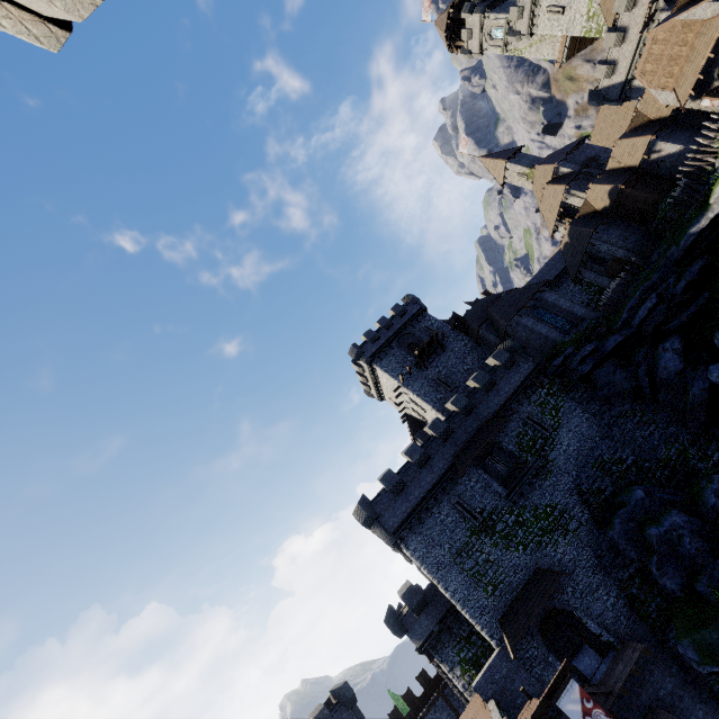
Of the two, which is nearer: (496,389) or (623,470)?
(623,470)

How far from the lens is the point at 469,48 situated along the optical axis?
59.2 m

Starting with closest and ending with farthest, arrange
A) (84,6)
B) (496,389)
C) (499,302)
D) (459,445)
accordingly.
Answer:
(84,6) < (459,445) < (496,389) < (499,302)

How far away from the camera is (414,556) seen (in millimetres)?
26657

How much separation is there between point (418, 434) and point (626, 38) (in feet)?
164

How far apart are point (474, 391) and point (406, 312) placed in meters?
16.5

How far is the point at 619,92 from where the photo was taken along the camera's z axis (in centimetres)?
4327

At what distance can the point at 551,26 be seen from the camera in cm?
4793

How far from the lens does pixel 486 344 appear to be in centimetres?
4106

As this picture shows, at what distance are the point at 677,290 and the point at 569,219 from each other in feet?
64.8

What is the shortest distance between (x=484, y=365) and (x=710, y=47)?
29.3m

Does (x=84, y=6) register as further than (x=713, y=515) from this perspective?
No

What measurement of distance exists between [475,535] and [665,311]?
22.6m

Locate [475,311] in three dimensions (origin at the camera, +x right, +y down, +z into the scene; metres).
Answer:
(13.64, -5.63, 41.97)

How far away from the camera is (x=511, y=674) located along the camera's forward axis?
72.2 ft

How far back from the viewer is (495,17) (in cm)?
5407

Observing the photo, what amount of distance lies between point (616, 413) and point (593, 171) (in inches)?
1149

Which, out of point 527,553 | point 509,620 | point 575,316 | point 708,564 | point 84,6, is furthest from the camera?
point 575,316

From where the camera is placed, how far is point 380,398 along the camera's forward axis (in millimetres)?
50838

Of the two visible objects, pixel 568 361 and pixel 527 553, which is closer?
pixel 527 553

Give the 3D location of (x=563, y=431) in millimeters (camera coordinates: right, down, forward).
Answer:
(16584, 5848, 29126)

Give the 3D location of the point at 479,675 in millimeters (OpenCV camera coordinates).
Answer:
(7608, 19834, 22571)

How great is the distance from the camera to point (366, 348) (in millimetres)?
43901
